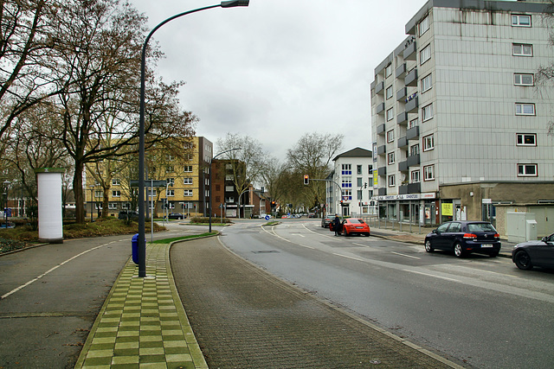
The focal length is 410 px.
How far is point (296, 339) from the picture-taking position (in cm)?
564

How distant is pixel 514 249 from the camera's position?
42.1 ft

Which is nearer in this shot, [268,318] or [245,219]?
[268,318]

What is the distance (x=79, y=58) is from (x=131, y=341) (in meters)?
21.9

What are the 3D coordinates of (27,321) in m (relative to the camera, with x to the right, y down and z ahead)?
(-3.82, 2.11, 6.32)

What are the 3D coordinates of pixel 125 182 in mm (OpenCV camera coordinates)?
(-20851, -239, 57000)

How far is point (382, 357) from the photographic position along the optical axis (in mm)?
4898

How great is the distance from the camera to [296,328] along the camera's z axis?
618 centimetres

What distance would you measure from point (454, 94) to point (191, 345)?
38.7 metres

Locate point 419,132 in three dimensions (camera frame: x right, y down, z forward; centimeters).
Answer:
(1431, -522, 4150)

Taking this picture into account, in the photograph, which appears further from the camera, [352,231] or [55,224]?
[352,231]

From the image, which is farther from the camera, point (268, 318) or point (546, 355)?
point (268, 318)

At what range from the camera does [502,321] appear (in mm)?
6582

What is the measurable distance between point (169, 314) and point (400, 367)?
381cm

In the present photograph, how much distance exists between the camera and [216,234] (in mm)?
34344

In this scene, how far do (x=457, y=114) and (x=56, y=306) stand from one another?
124 feet

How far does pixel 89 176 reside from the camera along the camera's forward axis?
5153 centimetres

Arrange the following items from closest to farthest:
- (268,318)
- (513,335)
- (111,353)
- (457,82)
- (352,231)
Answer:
(111,353)
(513,335)
(268,318)
(352,231)
(457,82)

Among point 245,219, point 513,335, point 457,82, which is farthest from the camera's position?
point 245,219

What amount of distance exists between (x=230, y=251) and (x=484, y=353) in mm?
15507

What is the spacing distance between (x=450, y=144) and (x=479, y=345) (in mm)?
35342

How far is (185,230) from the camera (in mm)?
40125

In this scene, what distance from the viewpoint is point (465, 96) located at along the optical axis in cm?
3812
